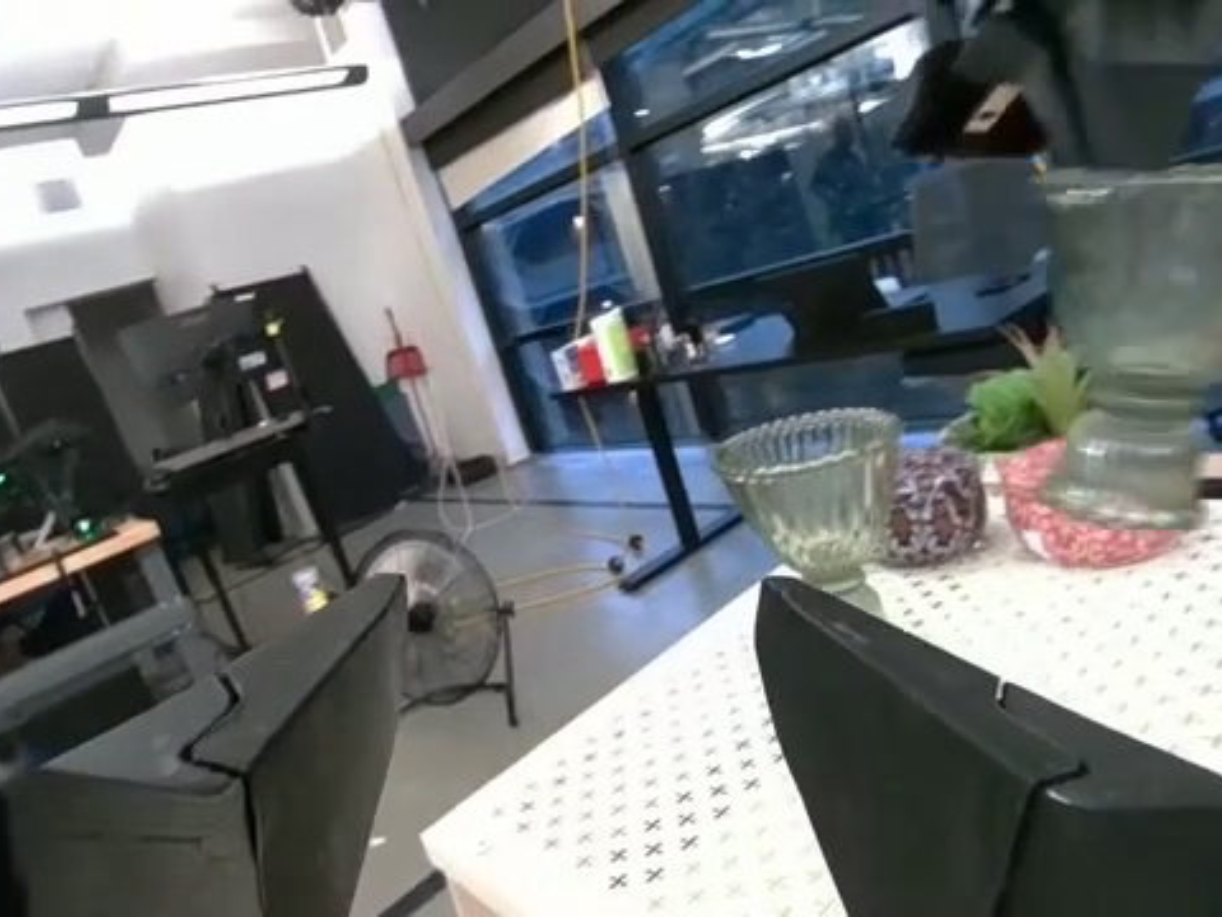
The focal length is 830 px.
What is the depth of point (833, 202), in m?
3.34
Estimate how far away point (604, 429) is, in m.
4.65
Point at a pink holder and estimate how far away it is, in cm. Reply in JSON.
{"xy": [1052, 538], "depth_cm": 32.4}
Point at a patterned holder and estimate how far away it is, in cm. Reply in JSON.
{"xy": [940, 505], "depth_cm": 35.3}
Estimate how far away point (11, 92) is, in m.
3.85
